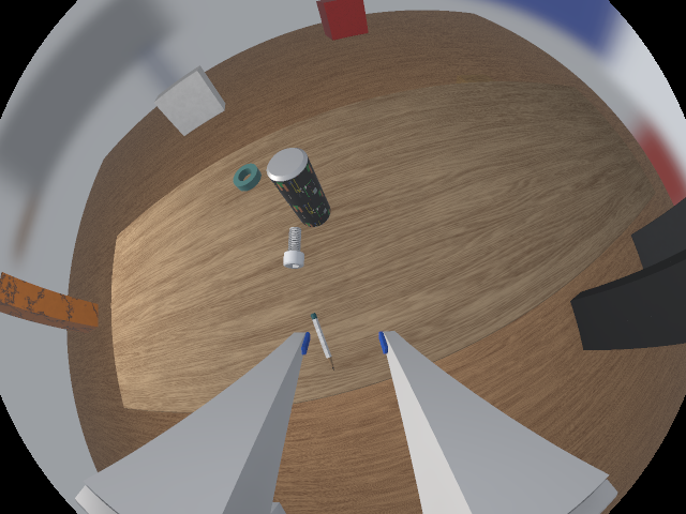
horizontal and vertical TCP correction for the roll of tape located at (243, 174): Left by 20.7 centimeters, up by 16.1 centimeters.
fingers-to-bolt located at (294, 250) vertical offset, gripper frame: Up by 1.4 centimeters.
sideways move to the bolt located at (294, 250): Left by 7.3 centimeters.
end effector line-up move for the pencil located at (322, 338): Left by 3.0 centimeters, down by 10.3 centimeters.
